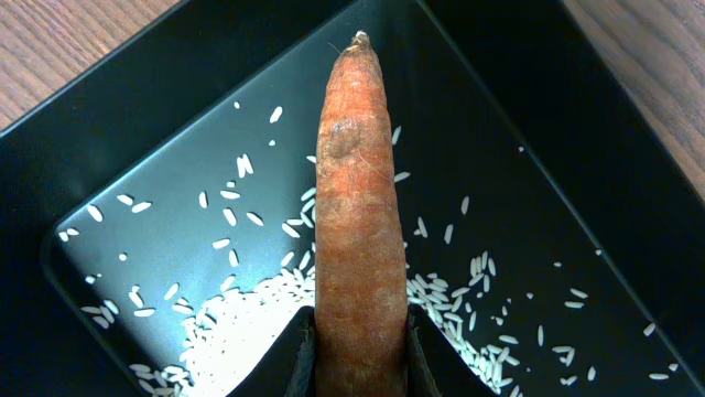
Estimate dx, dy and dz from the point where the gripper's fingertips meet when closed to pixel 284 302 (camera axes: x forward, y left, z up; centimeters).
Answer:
(3.4, 2.5, -0.4)

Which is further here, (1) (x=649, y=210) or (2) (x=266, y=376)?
(1) (x=649, y=210)

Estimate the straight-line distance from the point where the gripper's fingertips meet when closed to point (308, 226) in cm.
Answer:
4.4

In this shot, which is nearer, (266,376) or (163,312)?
(266,376)

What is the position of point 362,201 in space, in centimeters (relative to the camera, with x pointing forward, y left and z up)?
(8.3, -0.2, 0.0)

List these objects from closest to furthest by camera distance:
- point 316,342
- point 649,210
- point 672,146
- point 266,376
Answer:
1. point 266,376
2. point 316,342
3. point 649,210
4. point 672,146

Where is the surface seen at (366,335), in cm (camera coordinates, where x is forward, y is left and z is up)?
(7.6, -0.2, -2.9)

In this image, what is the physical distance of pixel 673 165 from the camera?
9.6 cm

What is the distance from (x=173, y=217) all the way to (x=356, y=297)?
83mm

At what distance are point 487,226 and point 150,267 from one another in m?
0.124

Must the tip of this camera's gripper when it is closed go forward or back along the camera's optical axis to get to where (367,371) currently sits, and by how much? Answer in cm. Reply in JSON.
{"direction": "back", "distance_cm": 2.0}

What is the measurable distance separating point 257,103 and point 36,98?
0.260 ft

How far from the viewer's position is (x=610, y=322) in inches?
5.40

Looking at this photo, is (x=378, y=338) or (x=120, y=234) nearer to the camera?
(x=378, y=338)

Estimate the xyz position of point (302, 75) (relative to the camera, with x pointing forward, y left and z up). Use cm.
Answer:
(12.9, 1.9, 4.5)

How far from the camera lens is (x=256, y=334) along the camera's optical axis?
12.9 centimetres

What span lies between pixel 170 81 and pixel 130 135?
24 millimetres

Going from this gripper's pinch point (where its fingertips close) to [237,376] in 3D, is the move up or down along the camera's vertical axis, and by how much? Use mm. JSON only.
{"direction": "down", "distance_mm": 31}

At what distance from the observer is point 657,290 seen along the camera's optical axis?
0.127m

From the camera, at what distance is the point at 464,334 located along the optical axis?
13.4cm

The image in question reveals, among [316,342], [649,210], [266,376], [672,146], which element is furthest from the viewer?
[672,146]

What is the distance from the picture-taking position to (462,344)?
13.4 centimetres

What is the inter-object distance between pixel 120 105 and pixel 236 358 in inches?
3.62

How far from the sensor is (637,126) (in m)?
0.097

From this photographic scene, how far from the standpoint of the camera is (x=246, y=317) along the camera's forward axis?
5.07 inches

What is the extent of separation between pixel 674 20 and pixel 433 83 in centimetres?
10.1

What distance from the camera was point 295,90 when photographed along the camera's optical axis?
0.129 metres
